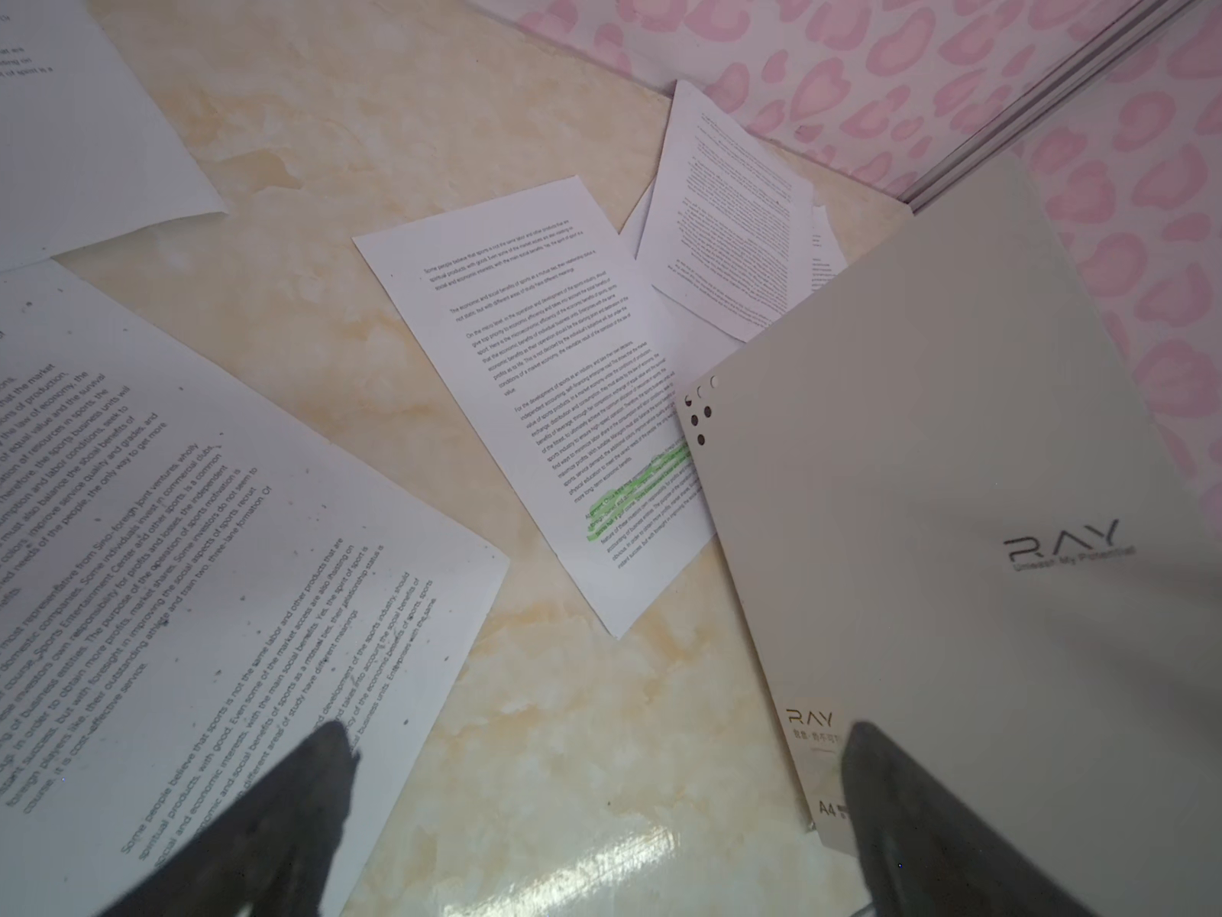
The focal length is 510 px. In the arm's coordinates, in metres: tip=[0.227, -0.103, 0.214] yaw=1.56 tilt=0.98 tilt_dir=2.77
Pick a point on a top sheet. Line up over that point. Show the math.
Top sheet: at (33, 157)
Going straight down, the gripper lands at: (399, 725)
Offset right in the picture ≈ -0.214 m
Offset up in the picture ≈ 0.248 m
Picture right, in the arm's axes = (cos(yaw), sin(yaw)) = (cos(1.56), sin(1.56)) = (0.011, 1.000)
Picture up, in the arm's axes = (-sin(yaw), cos(yaw)) = (-1.000, 0.011)
Move = offset right · picture right + offset up · picture up = -0.214 · (0.011, 1.000) + 0.248 · (-1.000, 0.011) = (-0.250, -0.211) m
Target = tip + move = (0.227, -0.103) + (-0.250, -0.211) = (-0.023, -0.314) m
Length of the move = √((-0.250)² + (-0.211)²) = 0.327 m
Lined up to begin with (within 0.02 m)? 0.327 ≥ 0.02, so no
